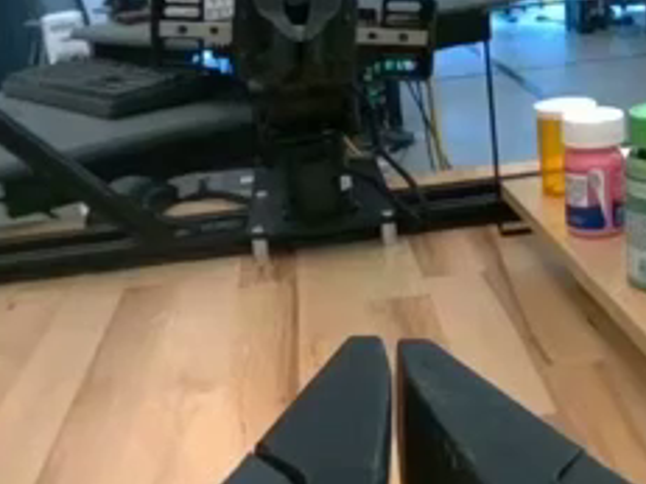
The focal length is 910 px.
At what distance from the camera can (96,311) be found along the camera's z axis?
0.684 m

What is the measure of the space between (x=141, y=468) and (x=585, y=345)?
265mm

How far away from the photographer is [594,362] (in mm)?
521

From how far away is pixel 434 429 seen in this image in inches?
3.25

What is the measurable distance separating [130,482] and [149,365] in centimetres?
13.2

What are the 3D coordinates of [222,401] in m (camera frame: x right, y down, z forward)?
(-0.059, 0.092, 0.529)

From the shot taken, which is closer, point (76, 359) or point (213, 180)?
point (76, 359)

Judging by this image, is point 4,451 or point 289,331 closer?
point 4,451

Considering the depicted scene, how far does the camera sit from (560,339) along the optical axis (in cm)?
55.2

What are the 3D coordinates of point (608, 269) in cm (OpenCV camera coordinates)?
(16.7, 1.6, 53.3)

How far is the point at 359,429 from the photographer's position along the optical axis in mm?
79

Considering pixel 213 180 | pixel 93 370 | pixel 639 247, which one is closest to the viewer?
pixel 639 247

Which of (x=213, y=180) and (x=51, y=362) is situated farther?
(x=213, y=180)

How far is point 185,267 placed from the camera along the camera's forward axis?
2.477 ft

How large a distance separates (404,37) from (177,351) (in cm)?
25.6

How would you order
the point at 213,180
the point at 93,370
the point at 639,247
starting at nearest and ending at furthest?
the point at 639,247 → the point at 93,370 → the point at 213,180

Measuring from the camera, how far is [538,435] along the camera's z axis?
79mm

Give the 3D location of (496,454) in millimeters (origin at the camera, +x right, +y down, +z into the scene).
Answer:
(14, 17, 74)

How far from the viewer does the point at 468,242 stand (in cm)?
72.8

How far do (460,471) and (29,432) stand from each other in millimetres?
487

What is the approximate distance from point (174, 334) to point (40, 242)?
0.245 metres

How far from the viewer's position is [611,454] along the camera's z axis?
1.427 feet

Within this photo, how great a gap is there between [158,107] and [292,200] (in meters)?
0.383
